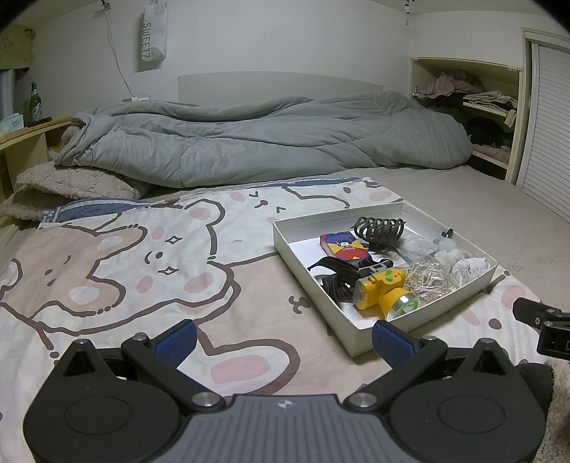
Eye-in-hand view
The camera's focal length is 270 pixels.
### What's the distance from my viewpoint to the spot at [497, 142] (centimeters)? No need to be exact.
102 cm.

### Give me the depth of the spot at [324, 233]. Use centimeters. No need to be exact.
51 cm.

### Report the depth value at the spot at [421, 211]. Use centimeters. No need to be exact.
51 cm.

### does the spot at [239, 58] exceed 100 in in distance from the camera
No.

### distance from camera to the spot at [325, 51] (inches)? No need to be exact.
44 in.

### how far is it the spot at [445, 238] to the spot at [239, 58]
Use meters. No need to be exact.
1.24 m.

